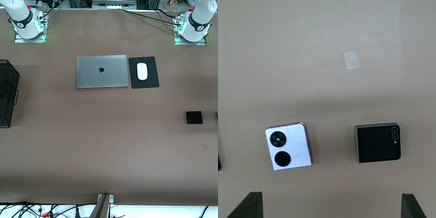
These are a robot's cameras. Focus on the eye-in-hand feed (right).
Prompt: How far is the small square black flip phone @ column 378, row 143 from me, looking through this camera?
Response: 44.2 cm

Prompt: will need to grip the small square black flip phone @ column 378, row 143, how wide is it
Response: 8.3 cm

